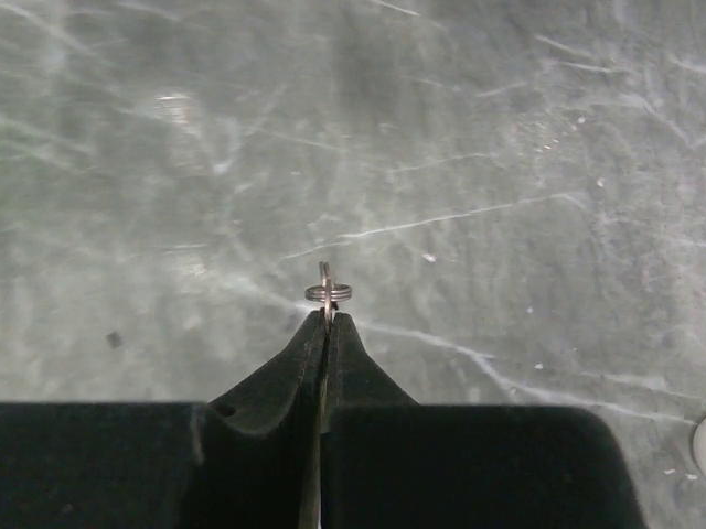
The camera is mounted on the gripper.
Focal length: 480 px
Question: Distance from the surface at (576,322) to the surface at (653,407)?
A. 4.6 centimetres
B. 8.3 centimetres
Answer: A

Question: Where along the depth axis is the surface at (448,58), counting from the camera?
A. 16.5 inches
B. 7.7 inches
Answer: B

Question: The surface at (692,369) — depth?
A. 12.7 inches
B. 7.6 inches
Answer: B

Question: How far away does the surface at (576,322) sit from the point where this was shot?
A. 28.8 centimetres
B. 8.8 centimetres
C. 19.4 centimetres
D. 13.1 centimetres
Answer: C

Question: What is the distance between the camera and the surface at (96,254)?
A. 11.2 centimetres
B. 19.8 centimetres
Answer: B

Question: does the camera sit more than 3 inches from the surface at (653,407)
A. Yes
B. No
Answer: A

